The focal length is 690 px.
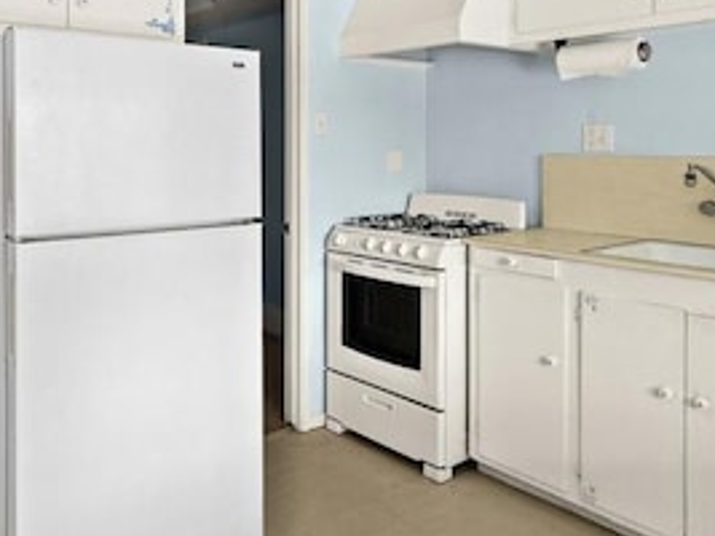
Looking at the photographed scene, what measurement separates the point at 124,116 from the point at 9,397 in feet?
2.38

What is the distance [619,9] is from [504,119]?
2.82 ft

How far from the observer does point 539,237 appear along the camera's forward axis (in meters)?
3.15

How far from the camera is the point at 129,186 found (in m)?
1.66

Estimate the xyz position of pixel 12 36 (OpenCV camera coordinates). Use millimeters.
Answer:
(-794, -529, 1405)

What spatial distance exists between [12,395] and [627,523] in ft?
6.88

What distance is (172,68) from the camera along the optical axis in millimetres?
1694

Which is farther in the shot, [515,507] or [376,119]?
[376,119]

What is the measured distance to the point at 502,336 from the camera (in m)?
2.97

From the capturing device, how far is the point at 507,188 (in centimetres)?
352

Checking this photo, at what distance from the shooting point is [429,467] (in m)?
3.11

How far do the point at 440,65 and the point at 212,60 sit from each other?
6.96 feet

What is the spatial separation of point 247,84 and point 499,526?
6.02 feet

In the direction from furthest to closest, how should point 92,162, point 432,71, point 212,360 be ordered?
1. point 432,71
2. point 212,360
3. point 92,162

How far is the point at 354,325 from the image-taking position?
3316 mm

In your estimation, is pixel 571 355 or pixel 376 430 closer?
pixel 571 355

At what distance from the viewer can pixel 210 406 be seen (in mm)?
1951

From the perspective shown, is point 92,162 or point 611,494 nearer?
point 92,162

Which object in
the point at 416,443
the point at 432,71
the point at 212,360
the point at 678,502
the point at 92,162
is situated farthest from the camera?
the point at 432,71

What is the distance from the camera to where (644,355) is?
261cm

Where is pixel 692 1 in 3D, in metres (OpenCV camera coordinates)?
(1.08, -0.92, 2.54)

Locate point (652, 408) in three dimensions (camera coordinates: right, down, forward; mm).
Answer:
(884, 410, 2622)

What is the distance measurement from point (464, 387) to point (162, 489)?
1.55m
